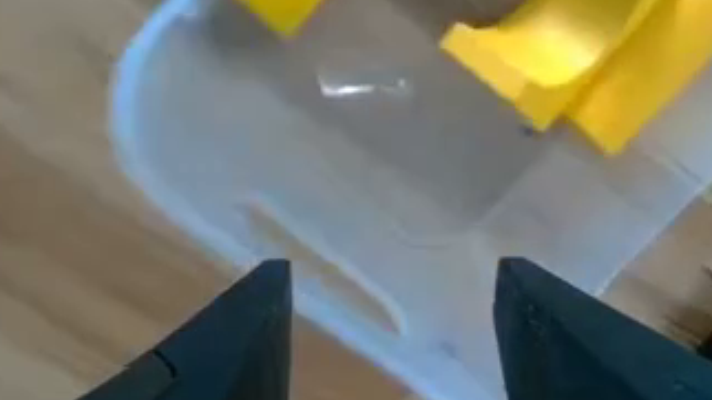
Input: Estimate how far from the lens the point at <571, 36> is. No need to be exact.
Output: Around 0.21 m.
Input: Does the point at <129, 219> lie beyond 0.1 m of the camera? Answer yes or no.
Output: Yes.
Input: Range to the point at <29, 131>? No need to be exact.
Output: Around 0.22 m.
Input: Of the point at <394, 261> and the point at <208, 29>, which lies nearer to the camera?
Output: The point at <208, 29>.
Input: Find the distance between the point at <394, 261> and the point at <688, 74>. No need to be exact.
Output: Around 0.11 m.
